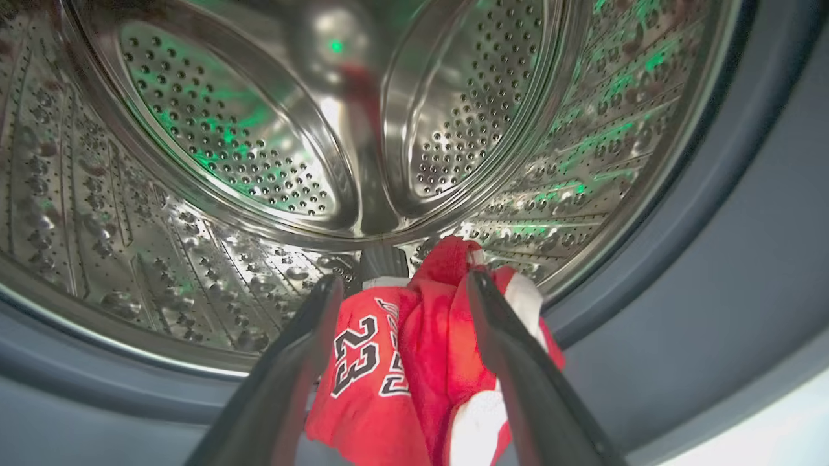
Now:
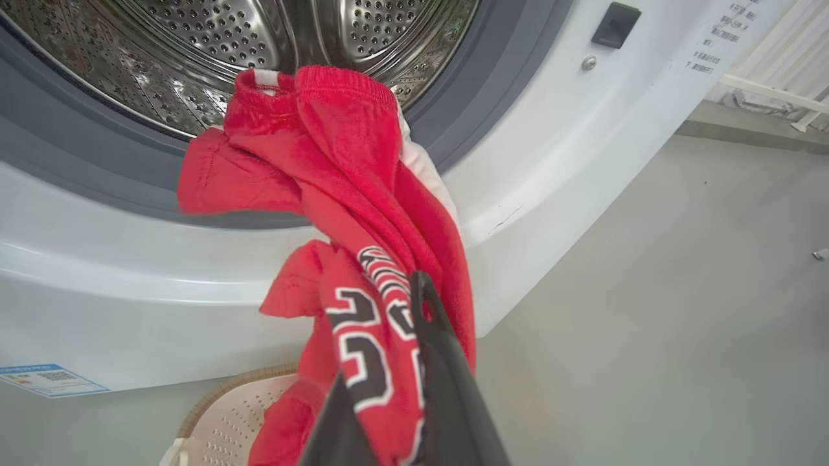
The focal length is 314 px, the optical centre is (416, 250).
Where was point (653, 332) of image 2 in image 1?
out of view
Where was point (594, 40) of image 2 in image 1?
out of view
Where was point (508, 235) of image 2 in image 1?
out of view
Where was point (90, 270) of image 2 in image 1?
out of view
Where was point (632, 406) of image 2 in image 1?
out of view
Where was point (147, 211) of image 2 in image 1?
out of view
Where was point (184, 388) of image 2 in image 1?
out of view
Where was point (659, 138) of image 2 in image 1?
out of view
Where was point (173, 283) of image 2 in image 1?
out of view
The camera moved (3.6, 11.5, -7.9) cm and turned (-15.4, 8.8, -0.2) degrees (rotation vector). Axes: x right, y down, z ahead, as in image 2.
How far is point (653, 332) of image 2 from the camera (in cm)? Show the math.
Same point in image 1: out of view, so can't triangulate
Depth ≈ 65.8 cm
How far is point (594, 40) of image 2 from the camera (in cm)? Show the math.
Same point in image 1: out of view, so can't triangulate
Depth ≈ 18.2 cm
